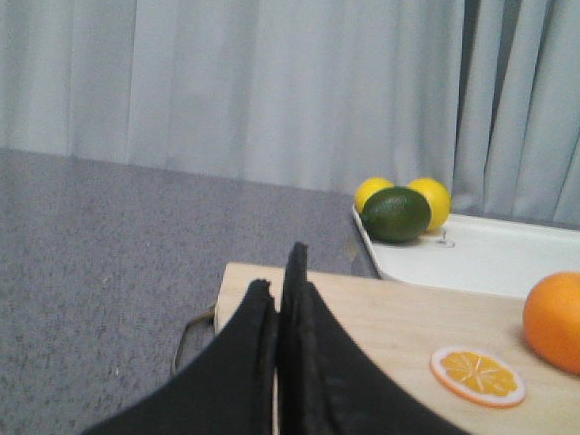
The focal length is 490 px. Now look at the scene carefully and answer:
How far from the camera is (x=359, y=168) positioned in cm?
79.6

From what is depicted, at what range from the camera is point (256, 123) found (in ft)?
2.500

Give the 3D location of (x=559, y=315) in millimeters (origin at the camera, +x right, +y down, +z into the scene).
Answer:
(179, 65, 332)

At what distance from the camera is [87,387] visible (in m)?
0.277

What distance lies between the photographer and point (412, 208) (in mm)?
559

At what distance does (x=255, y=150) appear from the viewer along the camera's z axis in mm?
776

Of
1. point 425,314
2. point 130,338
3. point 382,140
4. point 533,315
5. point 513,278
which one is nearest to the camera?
point 130,338

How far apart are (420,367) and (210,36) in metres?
0.576

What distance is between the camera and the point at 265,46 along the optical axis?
726 mm

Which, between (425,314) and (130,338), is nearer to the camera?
(130,338)

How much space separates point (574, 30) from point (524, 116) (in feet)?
0.455

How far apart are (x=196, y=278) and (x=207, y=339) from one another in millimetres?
99

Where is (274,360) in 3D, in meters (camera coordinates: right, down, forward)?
(-0.003, 0.029, 0.099)

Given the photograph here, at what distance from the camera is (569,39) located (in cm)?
73.5

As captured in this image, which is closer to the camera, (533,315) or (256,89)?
(533,315)

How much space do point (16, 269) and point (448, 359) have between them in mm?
335

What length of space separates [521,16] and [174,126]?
54.3cm

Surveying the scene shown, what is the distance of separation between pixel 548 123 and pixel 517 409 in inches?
24.18

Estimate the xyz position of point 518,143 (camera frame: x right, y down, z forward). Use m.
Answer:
(0.366, -0.119, 0.791)

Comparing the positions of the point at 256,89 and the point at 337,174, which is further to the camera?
the point at 337,174

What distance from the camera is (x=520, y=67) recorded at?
74.5 cm

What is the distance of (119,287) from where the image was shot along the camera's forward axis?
1.286ft

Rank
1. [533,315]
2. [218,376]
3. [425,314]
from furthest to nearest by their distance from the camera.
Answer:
[425,314]
[533,315]
[218,376]
